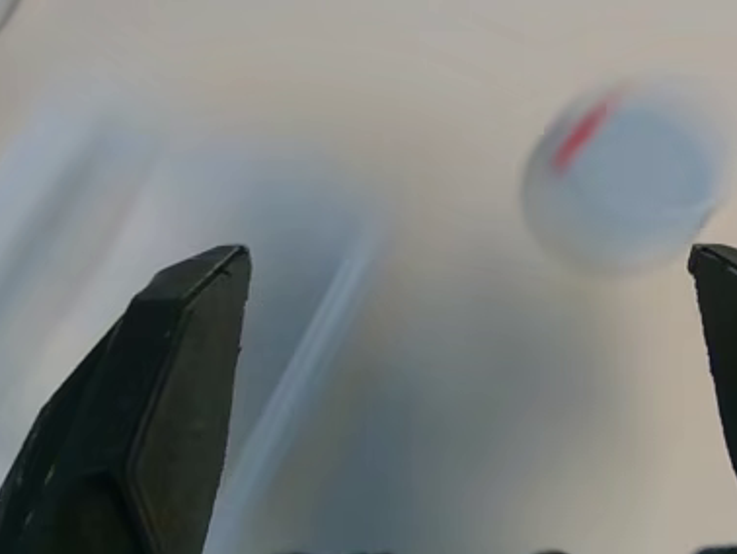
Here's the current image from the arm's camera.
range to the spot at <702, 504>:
6.6 in
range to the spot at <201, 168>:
9.6 in
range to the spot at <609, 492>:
6.8 in
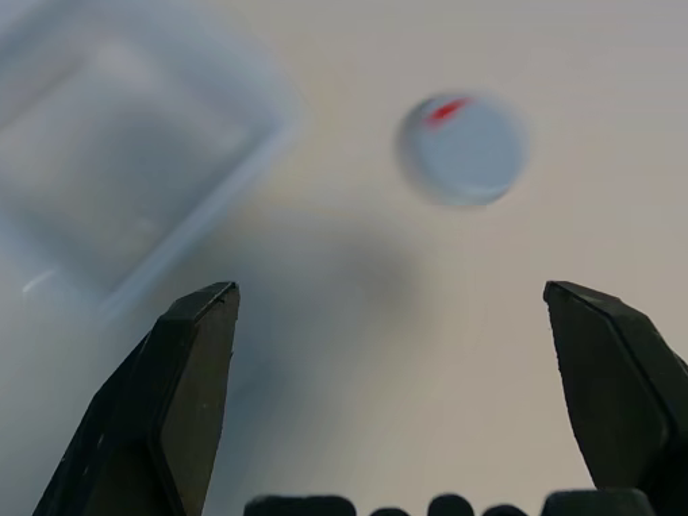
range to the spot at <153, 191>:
8.0 in
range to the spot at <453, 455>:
6.9 in
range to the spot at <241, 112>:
8.5 in
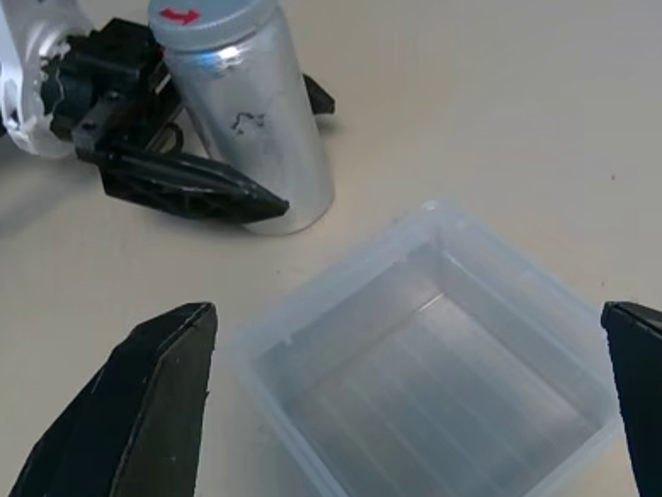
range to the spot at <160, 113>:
12.2 in
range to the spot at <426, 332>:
10.4 in
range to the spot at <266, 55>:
10.3 in
